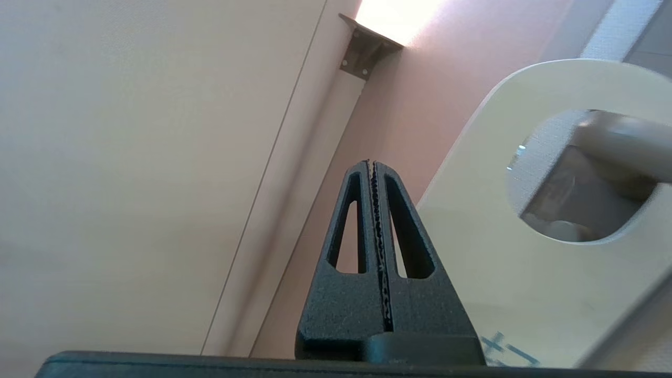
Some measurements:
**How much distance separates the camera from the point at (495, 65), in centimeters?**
Looks like 29.3 cm.

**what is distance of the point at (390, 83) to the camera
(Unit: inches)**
Depth: 17.7 in.

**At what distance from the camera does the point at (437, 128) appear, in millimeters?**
Its depth is about 346 mm.

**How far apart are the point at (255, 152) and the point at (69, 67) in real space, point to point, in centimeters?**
approx 21.1 cm

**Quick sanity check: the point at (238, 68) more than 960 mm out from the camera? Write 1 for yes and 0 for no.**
0

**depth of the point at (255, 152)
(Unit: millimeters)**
Around 450 mm.

